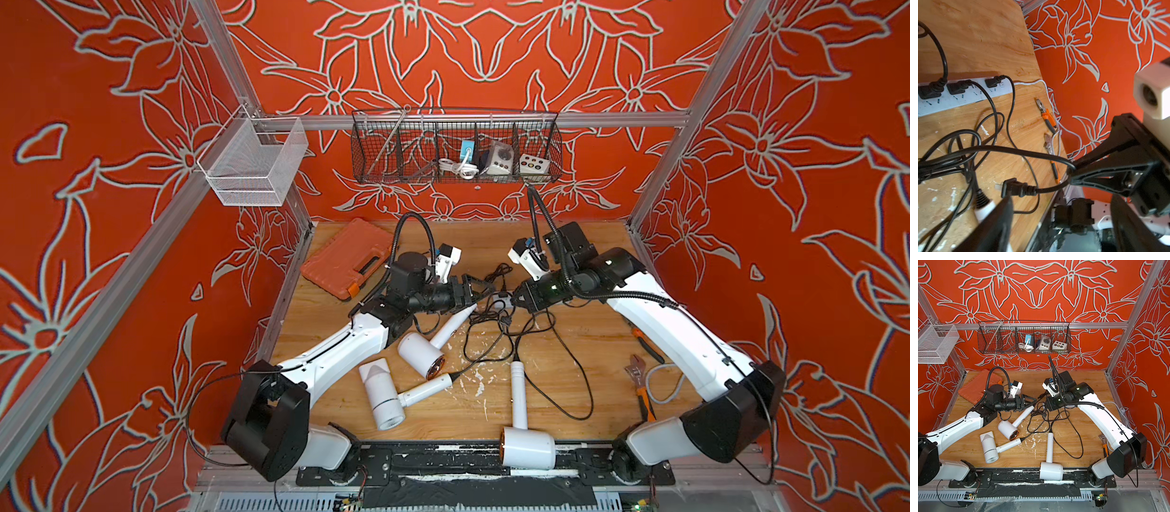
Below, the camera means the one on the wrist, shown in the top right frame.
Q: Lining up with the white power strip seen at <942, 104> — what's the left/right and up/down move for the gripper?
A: Left by 194 millimetres, up by 6 millimetres
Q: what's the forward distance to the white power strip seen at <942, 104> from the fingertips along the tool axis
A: 159 millimetres
